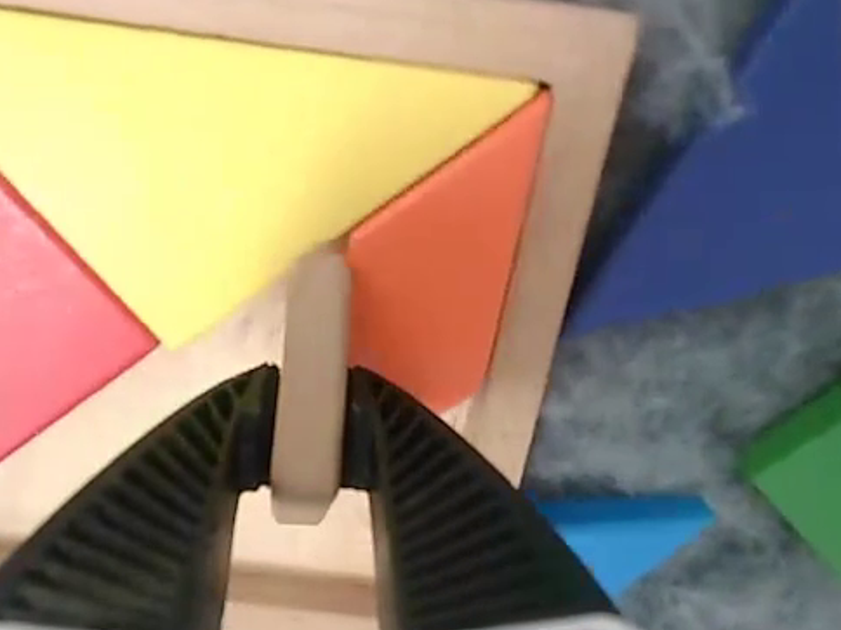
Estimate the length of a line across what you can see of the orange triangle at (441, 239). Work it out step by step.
Physical span ≈ 2.4 cm
Opposite edges: (366, 221), (514, 257)
Apparent span = √((514 − 366)² + (257 − 221)²) = 152 px
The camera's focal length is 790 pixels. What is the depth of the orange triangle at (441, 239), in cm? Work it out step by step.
Depth = focal length × physical span / apparent span = 790 × 2.4 / 152 = 12.5 cm
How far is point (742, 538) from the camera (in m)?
0.151
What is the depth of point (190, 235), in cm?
12.3
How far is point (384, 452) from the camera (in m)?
0.105
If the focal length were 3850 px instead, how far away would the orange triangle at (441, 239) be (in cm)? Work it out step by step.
Depth = focal length × physical span / apparent span = 3850 × 2.4 / 152 = 60.8 cm
